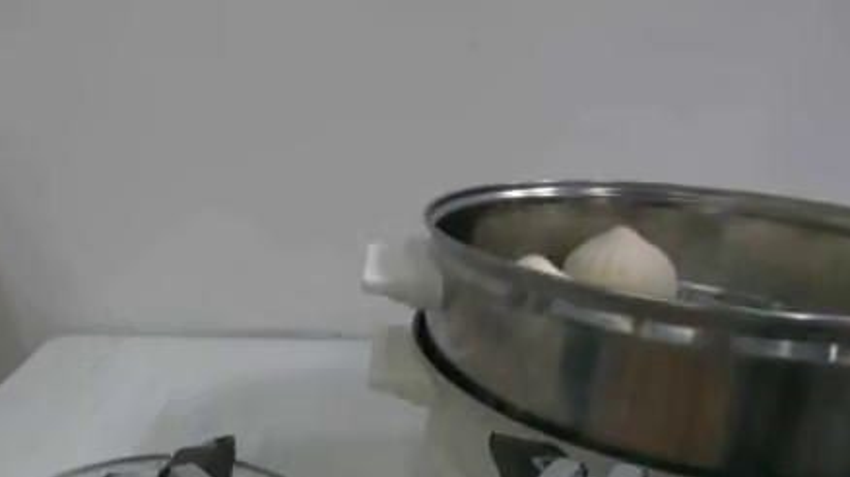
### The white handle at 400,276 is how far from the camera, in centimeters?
That's 34.7 centimeters.

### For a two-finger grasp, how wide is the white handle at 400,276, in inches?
1.6 inches, roughly.

